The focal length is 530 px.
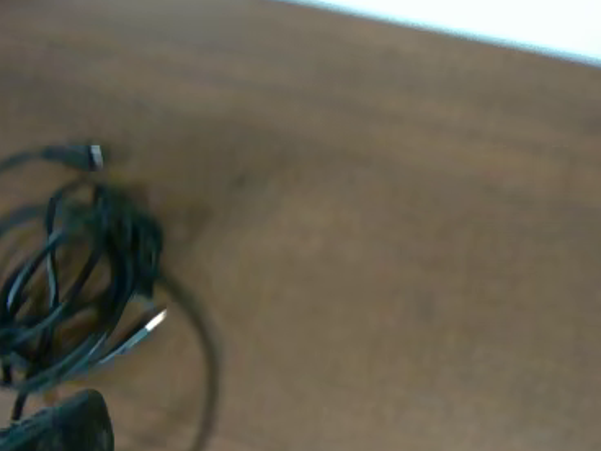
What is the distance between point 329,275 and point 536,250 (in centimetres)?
15.7

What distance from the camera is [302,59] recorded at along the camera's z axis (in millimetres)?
483

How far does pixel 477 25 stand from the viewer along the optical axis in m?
0.467

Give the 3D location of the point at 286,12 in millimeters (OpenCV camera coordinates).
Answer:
(-11, -203, 510)

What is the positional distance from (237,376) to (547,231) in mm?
251

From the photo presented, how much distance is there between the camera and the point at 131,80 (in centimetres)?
49.1

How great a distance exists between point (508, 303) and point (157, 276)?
256 mm

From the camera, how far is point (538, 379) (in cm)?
34.0

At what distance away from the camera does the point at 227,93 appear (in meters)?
0.474

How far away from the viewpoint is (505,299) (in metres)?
0.366

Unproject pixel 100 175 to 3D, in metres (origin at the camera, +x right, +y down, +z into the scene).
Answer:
(-0.158, -0.040, 0.450)

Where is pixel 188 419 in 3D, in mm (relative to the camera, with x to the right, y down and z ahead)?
(-72, 127, 358)

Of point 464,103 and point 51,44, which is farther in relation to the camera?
point 51,44

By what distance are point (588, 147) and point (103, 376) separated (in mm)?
408

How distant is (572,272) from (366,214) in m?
0.160

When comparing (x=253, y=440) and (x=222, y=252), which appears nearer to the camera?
(x=253, y=440)

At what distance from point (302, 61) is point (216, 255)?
19.7cm

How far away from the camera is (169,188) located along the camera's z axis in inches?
17.24

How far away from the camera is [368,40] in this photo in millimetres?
485

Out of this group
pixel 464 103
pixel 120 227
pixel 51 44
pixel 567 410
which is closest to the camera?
pixel 567 410

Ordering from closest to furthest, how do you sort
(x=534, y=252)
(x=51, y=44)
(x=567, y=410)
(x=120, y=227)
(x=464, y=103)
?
(x=567, y=410), (x=534, y=252), (x=120, y=227), (x=464, y=103), (x=51, y=44)

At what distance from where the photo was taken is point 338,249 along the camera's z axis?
0.399 m
